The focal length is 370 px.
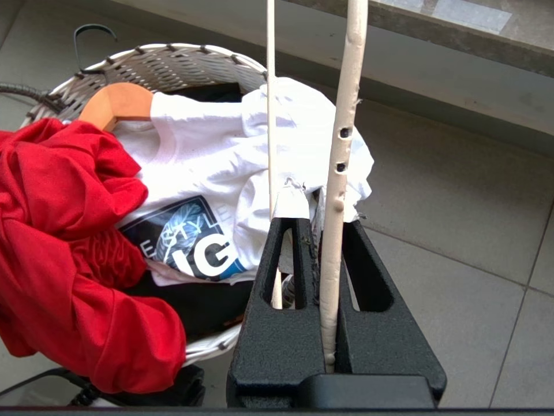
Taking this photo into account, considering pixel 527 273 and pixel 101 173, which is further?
pixel 527 273

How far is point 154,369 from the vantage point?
1.122 ft

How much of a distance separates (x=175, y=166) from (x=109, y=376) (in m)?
0.21

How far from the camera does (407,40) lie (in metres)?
0.50

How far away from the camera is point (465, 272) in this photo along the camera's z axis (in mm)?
653

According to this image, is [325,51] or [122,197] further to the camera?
[325,51]

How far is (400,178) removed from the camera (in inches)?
27.26

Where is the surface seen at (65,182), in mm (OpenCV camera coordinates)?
(-191, -23, 341)

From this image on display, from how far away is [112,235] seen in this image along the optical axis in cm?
36.1

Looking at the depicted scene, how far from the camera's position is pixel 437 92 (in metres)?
0.61

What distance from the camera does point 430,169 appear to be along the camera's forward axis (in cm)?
68.6

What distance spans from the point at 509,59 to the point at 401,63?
0.15 metres

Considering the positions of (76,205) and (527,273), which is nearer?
(76,205)

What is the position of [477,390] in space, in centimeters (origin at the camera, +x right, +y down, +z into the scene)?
(33.8, 30.6, 62.2)

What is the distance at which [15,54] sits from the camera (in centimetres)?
84.7

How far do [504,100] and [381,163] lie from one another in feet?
0.72

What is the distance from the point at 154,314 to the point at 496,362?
57.8 cm
